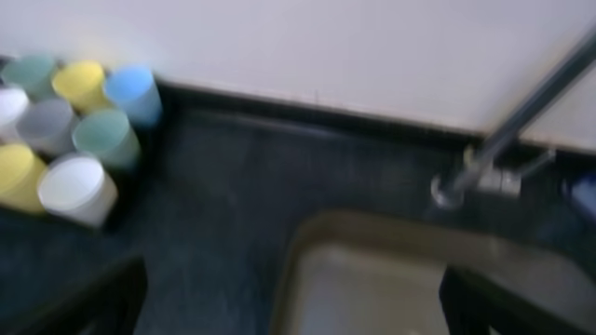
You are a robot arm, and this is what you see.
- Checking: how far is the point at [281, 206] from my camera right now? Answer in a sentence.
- The camera depth at the point at [281, 206] is 449 mm.
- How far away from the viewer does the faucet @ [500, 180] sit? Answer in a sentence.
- The depth of the faucet @ [500, 180] is 406 mm.
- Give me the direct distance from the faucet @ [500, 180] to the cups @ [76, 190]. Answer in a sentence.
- In the real scene, the faucet @ [500, 180] and the cups @ [76, 190] are separated by 545 mm, point to point.
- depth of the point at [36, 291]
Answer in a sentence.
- Measured from the camera, the point at [36, 291] is 390 mm away.
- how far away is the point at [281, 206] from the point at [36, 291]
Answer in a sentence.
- The distance separating the point at [36, 291] and the point at [281, 206] is roughly 335 mm.
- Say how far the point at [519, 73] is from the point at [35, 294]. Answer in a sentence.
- The vector from the point at [519, 73] to the point at [35, 294] has a length of 677 mm.
